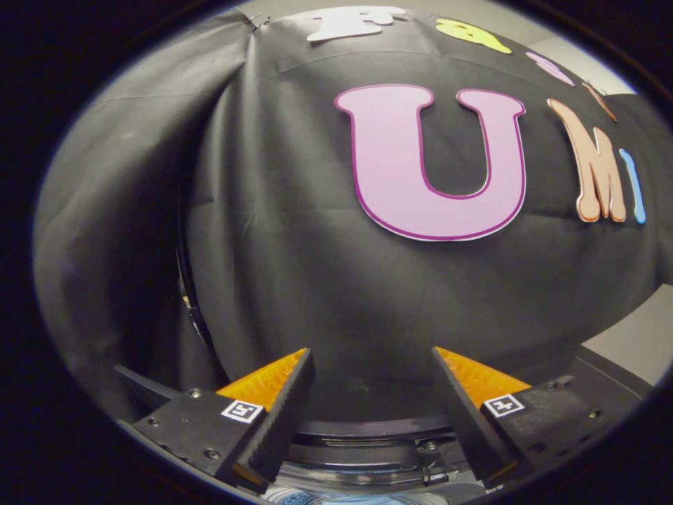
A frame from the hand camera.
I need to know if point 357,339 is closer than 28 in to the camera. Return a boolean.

True

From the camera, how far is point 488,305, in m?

The camera is 0.269 m from point 488,305.

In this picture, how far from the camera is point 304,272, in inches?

11.8 in from the camera.

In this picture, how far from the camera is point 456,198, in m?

About 0.253 m.

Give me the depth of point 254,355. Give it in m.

Depth: 0.329 m.

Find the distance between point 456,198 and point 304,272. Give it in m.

About 0.223 m apart.

